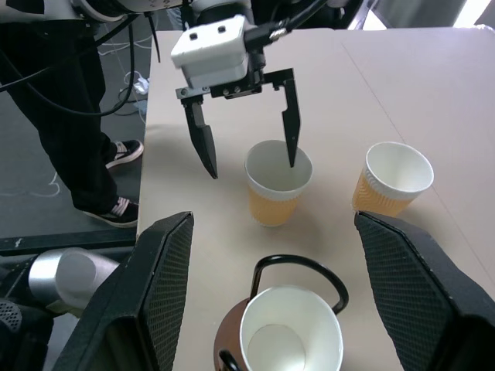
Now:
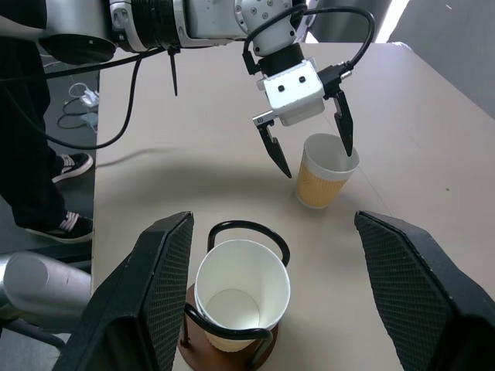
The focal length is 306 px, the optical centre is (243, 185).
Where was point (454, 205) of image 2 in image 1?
out of view
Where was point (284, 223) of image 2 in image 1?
[337, 241]
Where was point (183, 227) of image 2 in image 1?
on the gripper
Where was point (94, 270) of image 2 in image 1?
hidden
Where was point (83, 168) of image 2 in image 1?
[134, 154]
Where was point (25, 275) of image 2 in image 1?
[74, 272]
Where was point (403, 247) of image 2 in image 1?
on the gripper
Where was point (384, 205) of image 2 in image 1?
[457, 226]
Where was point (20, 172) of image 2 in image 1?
[77, 160]
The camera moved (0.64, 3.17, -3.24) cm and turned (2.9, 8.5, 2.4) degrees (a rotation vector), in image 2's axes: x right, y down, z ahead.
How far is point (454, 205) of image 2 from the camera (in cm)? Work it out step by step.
Match in image 1: out of view, so can't triangulate
Estimated depth ≈ 46.8 cm
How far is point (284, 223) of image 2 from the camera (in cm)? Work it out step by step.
Match in image 1: (337, 241)
Lens distortion: small
With the camera's turn undone = (337, 241) rotated by (-2.9, -8.5, -2.4) degrees = (292, 252)
Parallax in y = 252 − 223 = 29 px
Pixels from centre = 252 − 185 = 67 px
Depth = (focal length × move down − pixels from centre × move ahead) / parallax = (306 × 3.17 − 67 × (-3.24)) / 29 = (970.02 − (-217.08)) / 29 = 1187.1 / 29 = 40.9 cm
